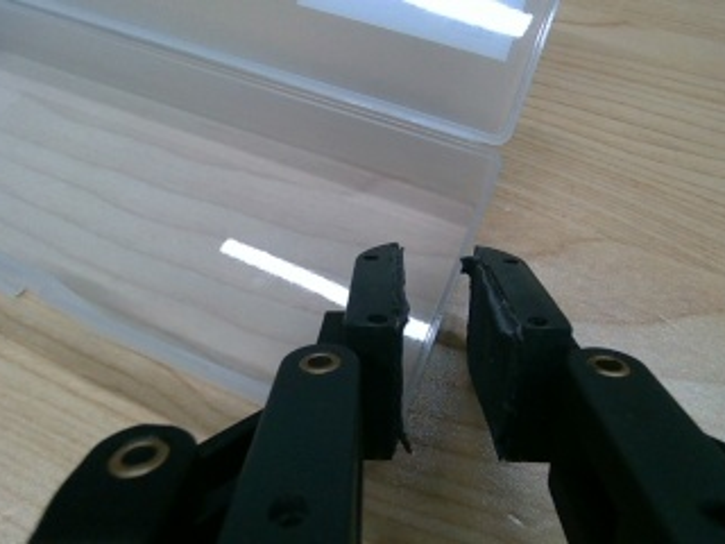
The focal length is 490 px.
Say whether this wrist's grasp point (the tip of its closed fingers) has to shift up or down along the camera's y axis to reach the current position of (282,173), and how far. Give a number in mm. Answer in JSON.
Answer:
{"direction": "up", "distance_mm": 33}

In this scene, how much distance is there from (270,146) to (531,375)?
101 mm

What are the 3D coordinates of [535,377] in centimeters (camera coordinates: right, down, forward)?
(2.6, 1.6, 7.1)

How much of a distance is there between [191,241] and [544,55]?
0.125 meters

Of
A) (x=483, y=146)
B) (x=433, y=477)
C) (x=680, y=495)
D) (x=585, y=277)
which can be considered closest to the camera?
(x=680, y=495)

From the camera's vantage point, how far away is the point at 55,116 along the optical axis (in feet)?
0.489

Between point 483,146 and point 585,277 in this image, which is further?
point 483,146

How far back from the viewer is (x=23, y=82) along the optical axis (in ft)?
0.514

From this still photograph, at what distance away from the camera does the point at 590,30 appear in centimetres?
16.4

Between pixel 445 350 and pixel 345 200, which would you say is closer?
pixel 445 350

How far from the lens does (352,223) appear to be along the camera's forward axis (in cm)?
12.8

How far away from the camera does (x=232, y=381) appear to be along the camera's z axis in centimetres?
10.9

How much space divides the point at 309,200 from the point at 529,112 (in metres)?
0.072

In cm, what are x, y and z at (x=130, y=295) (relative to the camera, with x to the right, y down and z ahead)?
(-5.4, 0.6, 12.0)

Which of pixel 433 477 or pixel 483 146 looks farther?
pixel 483 146

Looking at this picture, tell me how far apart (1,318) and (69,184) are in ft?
0.128

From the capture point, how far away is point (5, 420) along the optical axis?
0.350 ft

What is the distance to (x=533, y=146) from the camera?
139 mm

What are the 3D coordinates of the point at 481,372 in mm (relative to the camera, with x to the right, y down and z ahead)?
(21, 18, 87)

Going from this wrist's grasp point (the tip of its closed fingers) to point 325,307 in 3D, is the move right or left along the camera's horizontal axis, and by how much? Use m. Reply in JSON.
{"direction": "left", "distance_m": 0.025}

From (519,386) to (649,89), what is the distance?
128 millimetres

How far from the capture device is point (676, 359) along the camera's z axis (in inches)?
4.22

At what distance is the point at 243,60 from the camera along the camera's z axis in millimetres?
162

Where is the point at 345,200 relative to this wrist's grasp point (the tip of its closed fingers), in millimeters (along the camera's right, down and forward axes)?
(-21, -25, 20)

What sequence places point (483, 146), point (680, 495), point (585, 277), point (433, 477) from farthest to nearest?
point (483, 146) → point (585, 277) → point (433, 477) → point (680, 495)

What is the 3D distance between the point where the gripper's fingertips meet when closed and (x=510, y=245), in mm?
28
